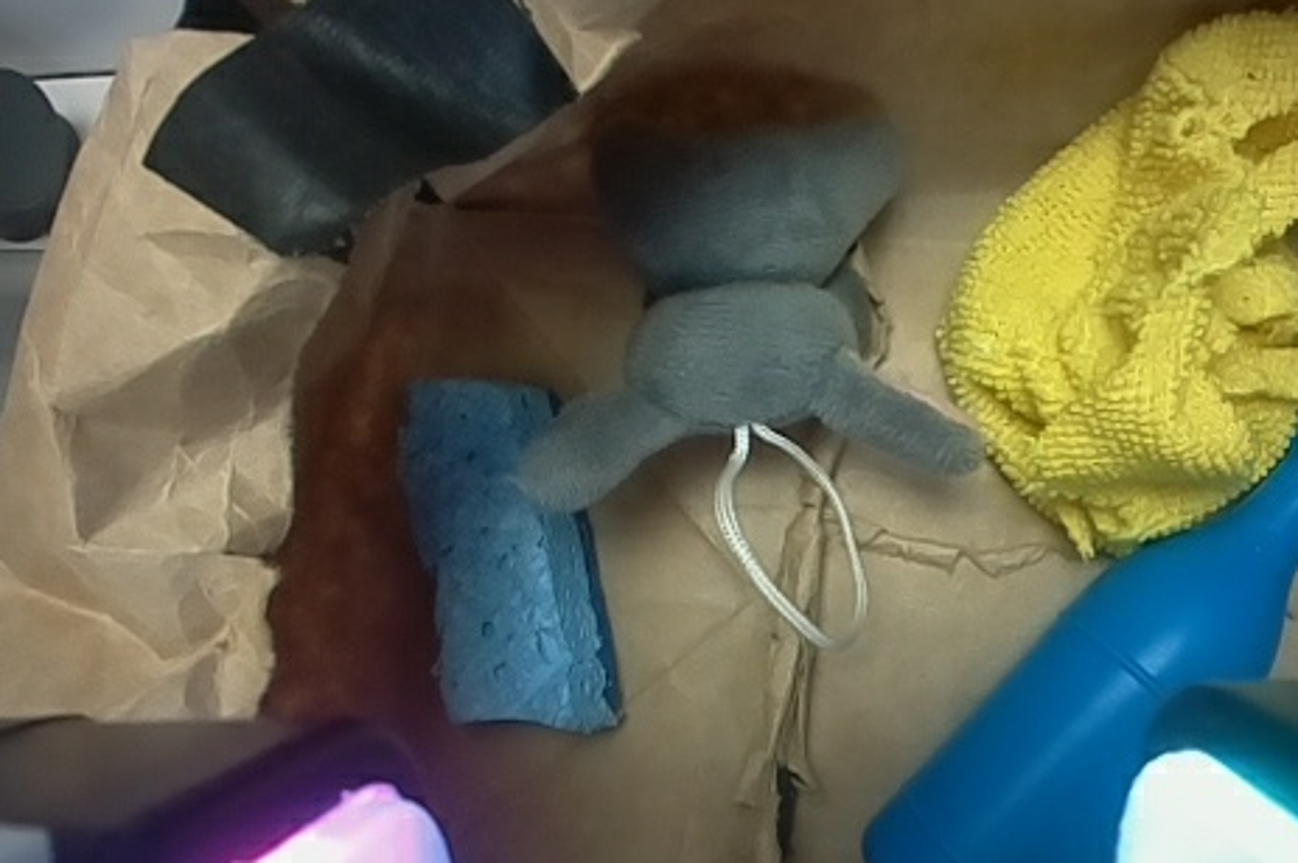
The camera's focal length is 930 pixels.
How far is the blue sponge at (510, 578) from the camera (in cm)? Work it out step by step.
Actual size ~ 6.3 cm
Edge pixels: (474, 383), (537, 722)
Size in the image = sqrt((537 - 474)**2 + (722 - 383)**2) = 345 px
Distance from the camera = focal length * actual size / size in the image = 930 * 6.3 / 345 = 17.0 cm
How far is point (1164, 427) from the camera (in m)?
0.127
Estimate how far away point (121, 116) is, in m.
0.084
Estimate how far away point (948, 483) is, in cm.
17.7
